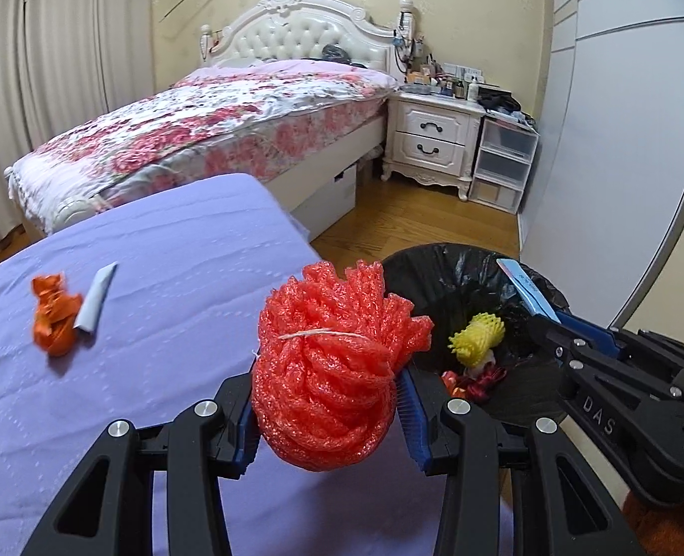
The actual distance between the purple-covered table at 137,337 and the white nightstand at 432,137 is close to 170.8 cm.
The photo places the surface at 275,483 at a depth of 12.1 cm.
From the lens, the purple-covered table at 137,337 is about 17.9 cm away.
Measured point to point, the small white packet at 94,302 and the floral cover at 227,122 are 65.8 cm apart.
